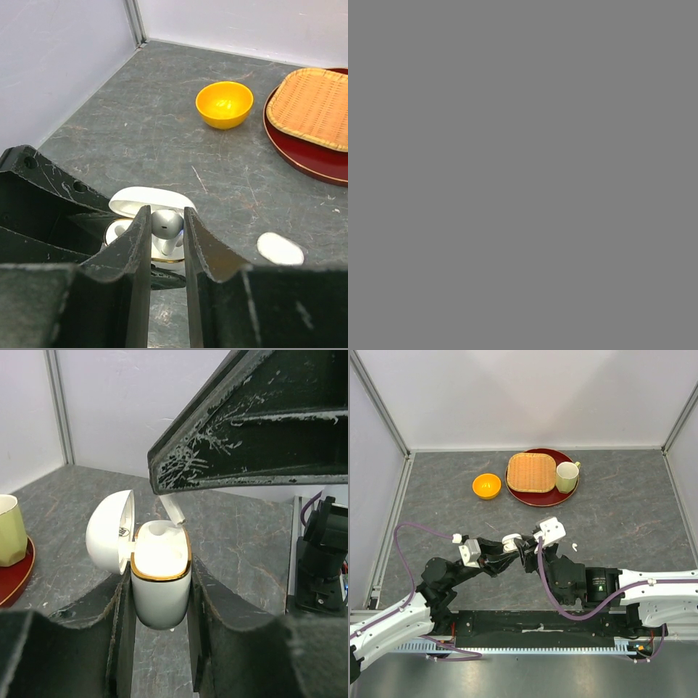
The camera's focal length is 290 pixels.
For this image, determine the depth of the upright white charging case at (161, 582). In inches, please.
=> About 3.8 in.
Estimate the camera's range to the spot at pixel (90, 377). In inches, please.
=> About 31.5 in.
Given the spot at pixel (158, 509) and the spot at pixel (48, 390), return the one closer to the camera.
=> The spot at pixel (158, 509).
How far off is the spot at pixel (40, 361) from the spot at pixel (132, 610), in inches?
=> About 35.6 in.
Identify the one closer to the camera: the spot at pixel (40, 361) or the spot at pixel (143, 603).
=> The spot at pixel (143, 603).
